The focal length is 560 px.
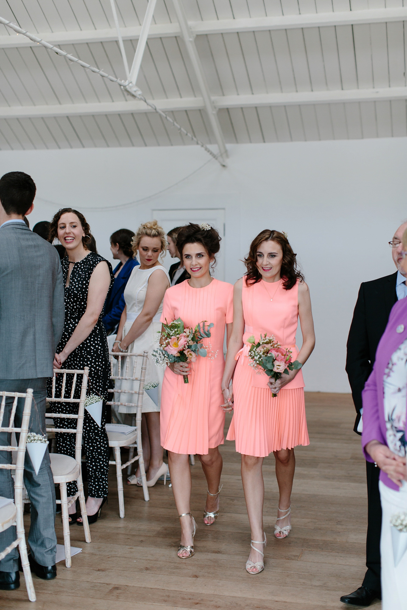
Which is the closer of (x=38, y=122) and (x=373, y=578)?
(x=373, y=578)

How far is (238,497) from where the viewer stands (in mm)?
3934

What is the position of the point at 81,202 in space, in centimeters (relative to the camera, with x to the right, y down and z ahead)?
(-187, -157, 856)

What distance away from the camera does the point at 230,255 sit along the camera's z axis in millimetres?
8133

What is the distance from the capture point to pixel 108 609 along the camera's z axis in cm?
251

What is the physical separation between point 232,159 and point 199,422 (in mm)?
5654

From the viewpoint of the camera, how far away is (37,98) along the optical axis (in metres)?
7.96

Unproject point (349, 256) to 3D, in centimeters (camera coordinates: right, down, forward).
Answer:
(202, -68, 775)

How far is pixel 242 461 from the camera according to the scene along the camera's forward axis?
9.63ft

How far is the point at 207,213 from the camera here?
26.9 ft

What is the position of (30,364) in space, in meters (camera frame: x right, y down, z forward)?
(-0.83, 0.29, 2.67)

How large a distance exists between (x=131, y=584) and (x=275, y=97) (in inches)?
242

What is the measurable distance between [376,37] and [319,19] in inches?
31.5

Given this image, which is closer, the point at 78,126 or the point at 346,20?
the point at 346,20

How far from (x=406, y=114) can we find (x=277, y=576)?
20.8ft

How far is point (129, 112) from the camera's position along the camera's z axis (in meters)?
7.85

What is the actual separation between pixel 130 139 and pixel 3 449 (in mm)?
6622

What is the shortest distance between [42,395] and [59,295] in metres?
0.52

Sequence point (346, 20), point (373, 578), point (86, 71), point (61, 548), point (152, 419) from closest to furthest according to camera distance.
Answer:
point (373, 578) < point (61, 548) < point (152, 419) < point (346, 20) < point (86, 71)

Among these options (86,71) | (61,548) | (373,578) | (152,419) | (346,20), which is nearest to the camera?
(373,578)

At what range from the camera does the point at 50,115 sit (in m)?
8.03

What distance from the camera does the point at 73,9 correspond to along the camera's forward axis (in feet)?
21.9

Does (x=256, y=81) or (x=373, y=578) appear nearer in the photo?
(x=373, y=578)
